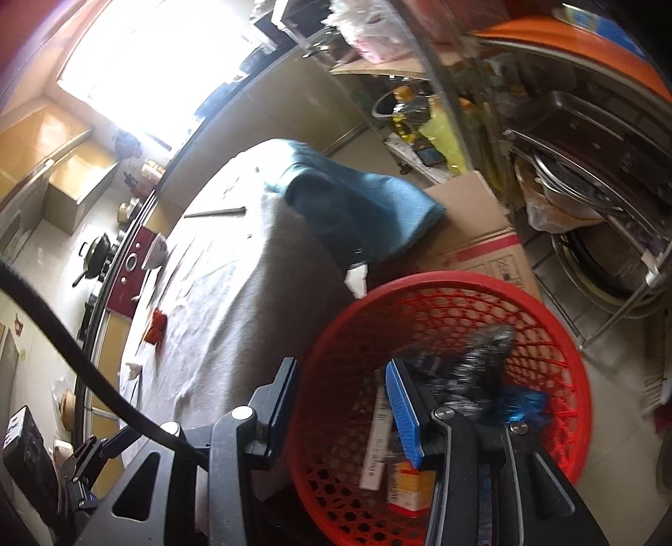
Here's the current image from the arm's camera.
Input: Which is the closer of the two, the point at (160,118) or the point at (265,106)? Reply in plain English.
Output: Measured from the camera, the closer of the point at (160,118) and the point at (265,106) is the point at (265,106).
Input: Tell me if the point at (376,209) is nearer to the camera than 7.5 inches. Return a boolean.
Output: false
Input: In three-dimensional space, how far apart are the point at (172,271) and the point at (324,234)? Measure in inches. Roughly is fine. Reply in plain English.
Output: Taking depth into account, the point at (172,271) and the point at (324,234) are 17 inches apart.
Input: Tell me: the point at (318,393) or the point at (172,271), which is nearer the camera? Reply in plain English.
Output: Of the point at (318,393) and the point at (172,271), the shallower in depth is the point at (318,393).
Input: Would you say the point at (391,466) lies more than 20 inches from where the camera is? Return a boolean.
Output: false
Input: Please estimate how far the point at (265,106) lies from the point at (160,118). Measure in inches. Roughly is fine. Reply in plain English.
Output: The point at (265,106) and the point at (160,118) sit about 45 inches from each other.
Input: I'd like to know the distance between the point at (318,393) and the point at (376,209). Measure in inches. Roughly is fine. Reply in plain English.
Output: The 3D distance between the point at (318,393) and the point at (376,209) comes to 11 inches.
Input: the depth at the point at (324,234)? Measure in inches. Roughly is fine. Reply in plain English.
Output: The photo places the point at (324,234) at a depth of 10 inches.
